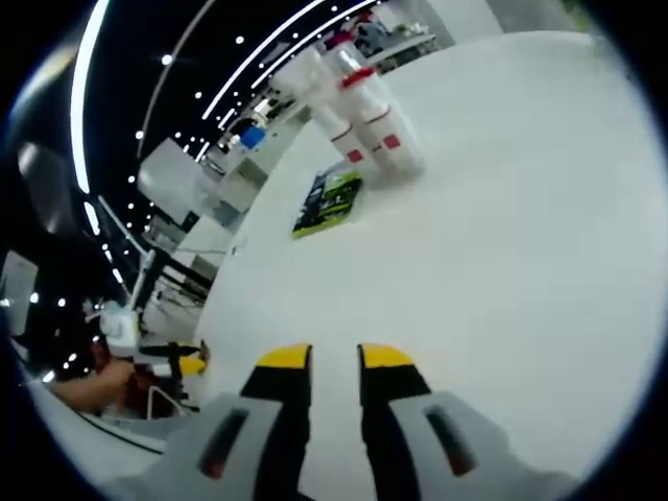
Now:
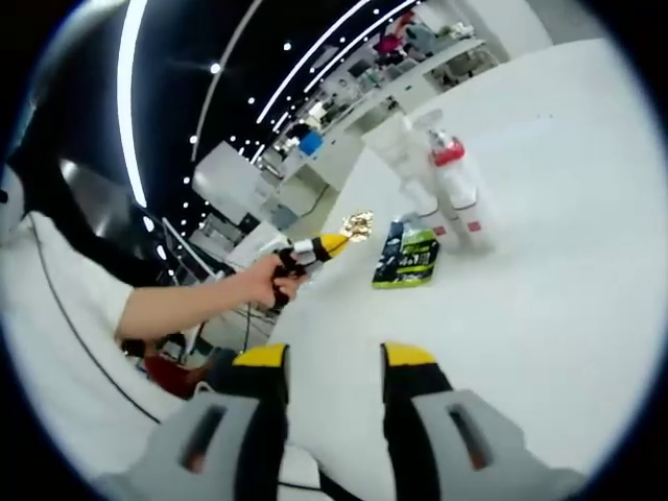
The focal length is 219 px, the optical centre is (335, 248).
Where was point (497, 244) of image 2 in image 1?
[419, 170]
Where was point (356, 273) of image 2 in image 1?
[280, 227]
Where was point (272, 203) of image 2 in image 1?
[214, 199]
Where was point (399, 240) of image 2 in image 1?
[321, 189]
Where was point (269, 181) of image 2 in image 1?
[212, 177]
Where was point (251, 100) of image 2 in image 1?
[198, 95]
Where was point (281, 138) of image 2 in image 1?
[225, 135]
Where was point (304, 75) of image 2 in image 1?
[253, 70]
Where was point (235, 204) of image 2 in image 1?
[178, 202]
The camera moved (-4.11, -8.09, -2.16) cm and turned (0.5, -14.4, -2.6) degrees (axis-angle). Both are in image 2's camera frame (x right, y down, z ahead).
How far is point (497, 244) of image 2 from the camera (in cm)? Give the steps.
In image 1: (419, 170)
Lens distortion: too large to triangulate
Depth by eye ≈ 22.1 cm
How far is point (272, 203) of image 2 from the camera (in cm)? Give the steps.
In image 1: (214, 199)
Lens distortion: too large to triangulate
Depth by eye ≈ 425.0 cm
